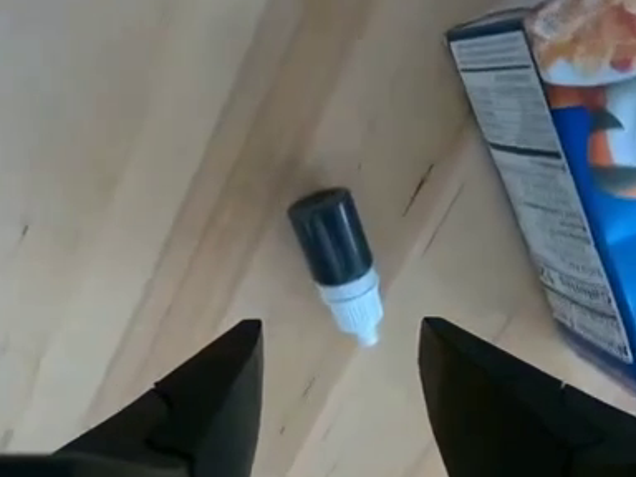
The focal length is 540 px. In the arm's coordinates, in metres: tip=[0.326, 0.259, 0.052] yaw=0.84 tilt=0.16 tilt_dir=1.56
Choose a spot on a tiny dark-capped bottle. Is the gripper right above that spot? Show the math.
Tiny dark-capped bottle: at (337, 259)
Going straight down, the gripper lands at: (320, 282)
Gap right in the picture: about 0.005 m
Gap up in the picture: about 0.007 m
Picture right, in the arm's axes = (cos(yaw), sin(yaw)) = (cos(0.84), sin(0.84)) = (0.667, 0.745)
Picture up, in the arm's axes = (-sin(yaw), cos(yaw)) = (-0.745, 0.667)
Move = gap right * picture right + gap up * picture up = 0.005 * (0.667, 0.745) + 0.007 * (-0.745, 0.667) = (-0.002, 0.008) m
Target = tip + move = (0.326, 0.259) + (-0.002, 0.008) = (0.324, 0.267) m
Distance to move = sqrt((-0.002)^2 + 0.008^2) = 0.008 m
Lined up (within 0.02 m)? 0.008 < 0.02, so yes
